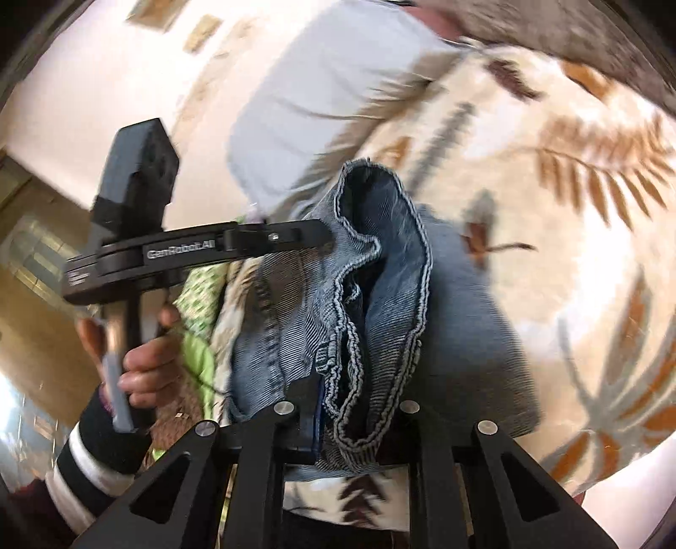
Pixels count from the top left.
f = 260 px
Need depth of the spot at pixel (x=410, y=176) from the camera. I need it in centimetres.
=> approx. 31.0 centimetres
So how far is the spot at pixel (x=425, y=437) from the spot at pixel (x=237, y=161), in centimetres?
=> approx. 75.3 centimetres
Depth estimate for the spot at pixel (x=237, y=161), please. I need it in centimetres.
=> approx. 61.9 centimetres
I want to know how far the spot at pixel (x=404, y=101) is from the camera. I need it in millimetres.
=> approx. 417 millimetres
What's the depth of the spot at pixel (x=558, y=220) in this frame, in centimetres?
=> approx. 12.6 centimetres
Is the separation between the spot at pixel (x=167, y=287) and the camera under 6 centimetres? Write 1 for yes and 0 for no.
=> 0
